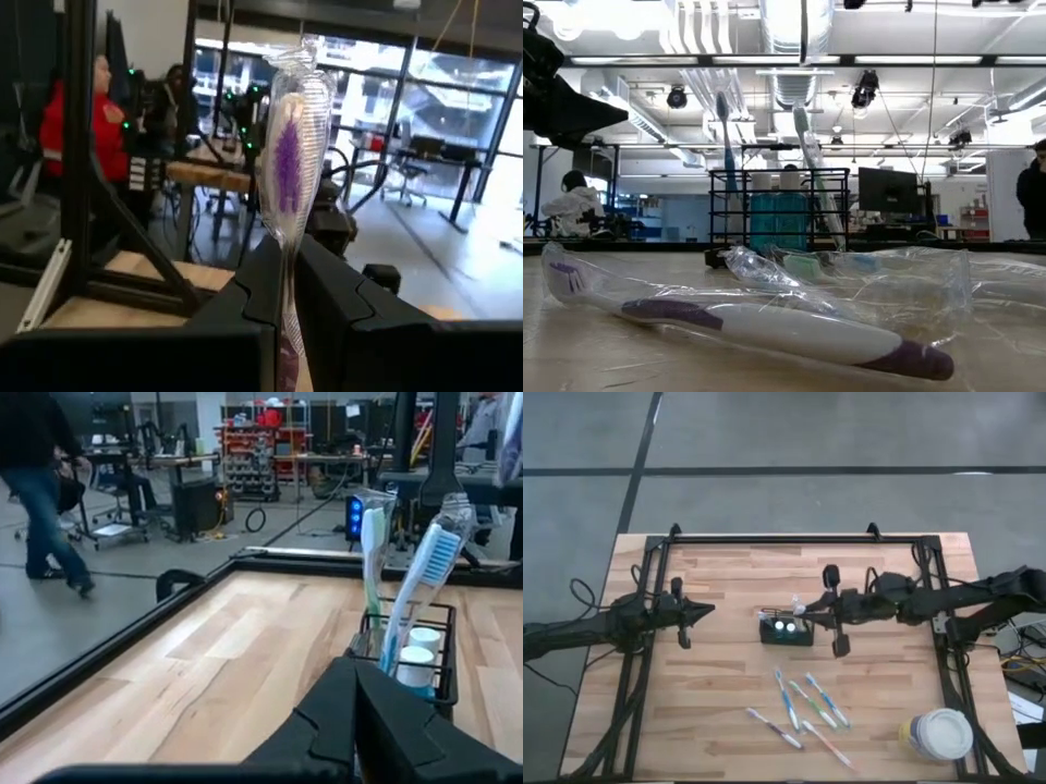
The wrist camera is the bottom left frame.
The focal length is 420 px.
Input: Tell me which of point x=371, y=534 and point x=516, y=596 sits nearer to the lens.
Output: point x=371, y=534
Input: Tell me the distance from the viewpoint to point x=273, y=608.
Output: 647 millimeters
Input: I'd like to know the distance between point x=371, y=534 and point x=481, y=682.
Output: 243 millimeters
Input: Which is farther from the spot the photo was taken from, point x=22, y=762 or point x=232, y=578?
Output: point x=232, y=578
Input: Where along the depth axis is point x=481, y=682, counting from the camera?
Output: 423 millimeters
